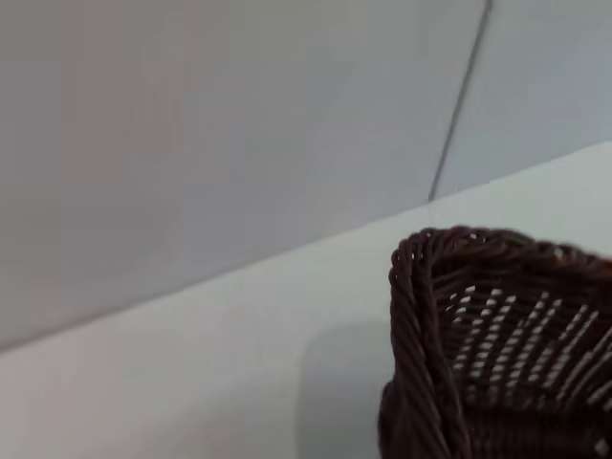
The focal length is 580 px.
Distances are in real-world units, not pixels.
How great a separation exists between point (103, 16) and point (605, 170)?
1.588ft

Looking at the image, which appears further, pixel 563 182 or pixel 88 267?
pixel 563 182

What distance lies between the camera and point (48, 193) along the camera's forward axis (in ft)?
1.078

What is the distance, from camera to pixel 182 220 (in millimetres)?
393

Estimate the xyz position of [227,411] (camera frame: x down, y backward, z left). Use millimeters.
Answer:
(118, -385, 48)

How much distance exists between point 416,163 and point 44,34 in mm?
290

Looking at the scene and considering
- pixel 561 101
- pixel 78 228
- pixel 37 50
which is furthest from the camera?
pixel 561 101

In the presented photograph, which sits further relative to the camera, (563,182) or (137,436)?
(563,182)

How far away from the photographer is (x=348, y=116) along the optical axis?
1.265 ft

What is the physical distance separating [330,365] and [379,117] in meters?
0.177

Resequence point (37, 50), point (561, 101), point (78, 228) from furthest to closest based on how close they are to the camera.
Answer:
point (561, 101)
point (78, 228)
point (37, 50)

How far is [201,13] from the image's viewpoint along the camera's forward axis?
0.283 meters

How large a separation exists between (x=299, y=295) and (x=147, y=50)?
0.232 m

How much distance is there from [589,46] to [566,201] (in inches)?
5.53

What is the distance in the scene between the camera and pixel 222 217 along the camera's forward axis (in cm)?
41.0

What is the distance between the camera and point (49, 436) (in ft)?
1.206

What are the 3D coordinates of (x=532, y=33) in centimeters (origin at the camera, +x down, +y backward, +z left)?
(-13.6, -40.4, -15.9)

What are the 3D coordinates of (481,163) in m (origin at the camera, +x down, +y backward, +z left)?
(-0.059, -0.504, -0.157)

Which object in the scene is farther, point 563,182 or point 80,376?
point 563,182

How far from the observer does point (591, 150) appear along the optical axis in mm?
588

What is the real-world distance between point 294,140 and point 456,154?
0.530 feet

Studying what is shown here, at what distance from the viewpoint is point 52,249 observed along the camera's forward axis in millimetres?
362

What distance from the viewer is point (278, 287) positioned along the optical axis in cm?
46.2
